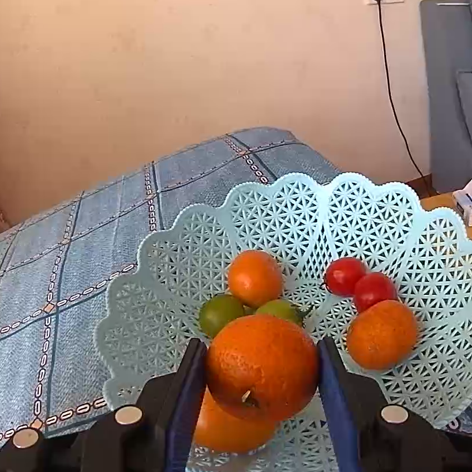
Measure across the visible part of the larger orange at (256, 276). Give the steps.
True size ~ 3.6 cm
Endpoints: (229, 289), (279, 266)
Size in pixels = sqrt((279 - 229)**2 + (289 - 266)**2) = 55 px
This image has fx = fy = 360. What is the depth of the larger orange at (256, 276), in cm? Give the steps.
Distance = focal length * true size / size in pixels = 360 * 3.6 / 55 = 23.6 cm
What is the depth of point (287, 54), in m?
1.057
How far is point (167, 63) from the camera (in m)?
0.971
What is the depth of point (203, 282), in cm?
25.0
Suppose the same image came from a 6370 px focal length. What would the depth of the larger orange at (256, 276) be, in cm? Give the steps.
Distance = focal length * true size / size in pixels = 6370 * 3.6 / 55 = 416.9 cm
